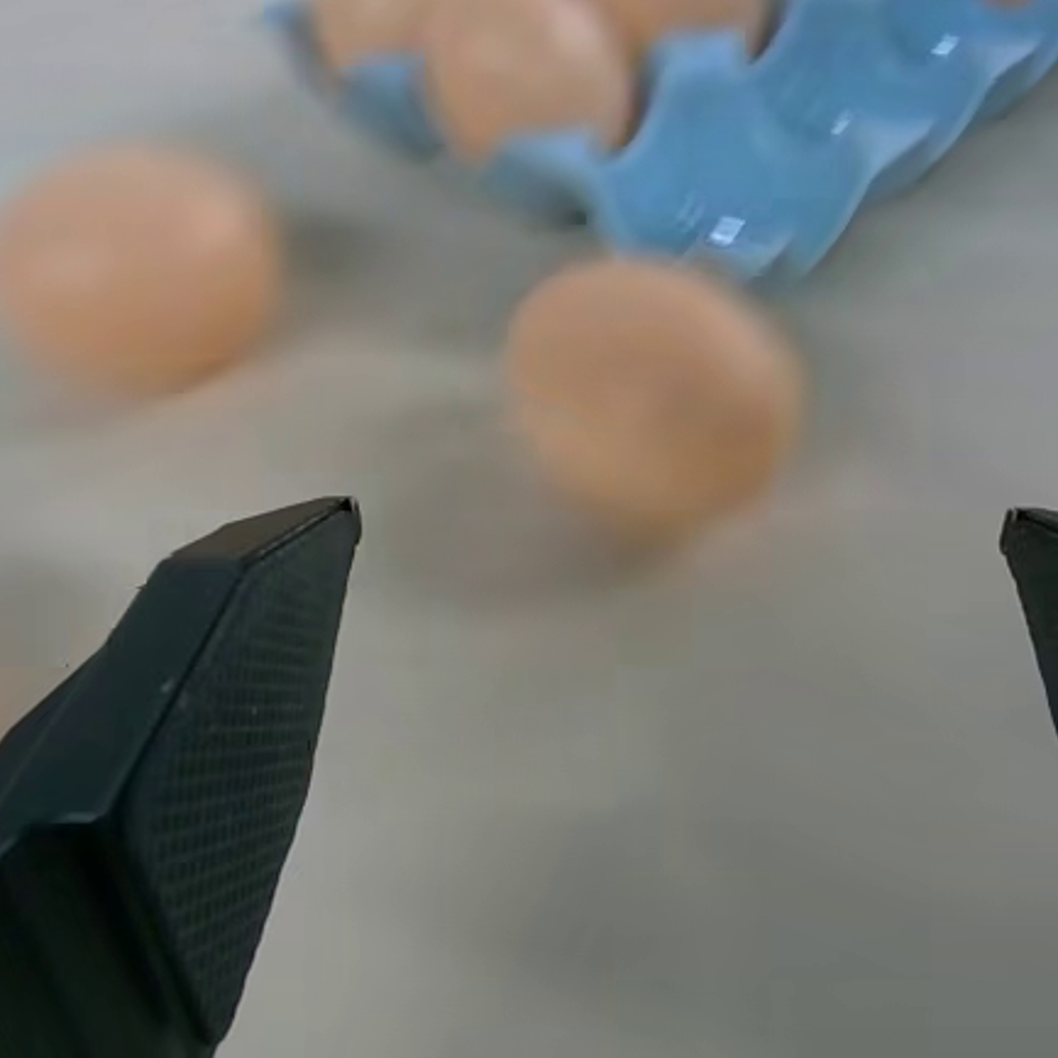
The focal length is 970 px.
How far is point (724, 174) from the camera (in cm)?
20.1
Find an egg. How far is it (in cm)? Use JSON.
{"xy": [656, 387], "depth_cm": 14.0}
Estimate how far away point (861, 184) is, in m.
0.196
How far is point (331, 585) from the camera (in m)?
0.095
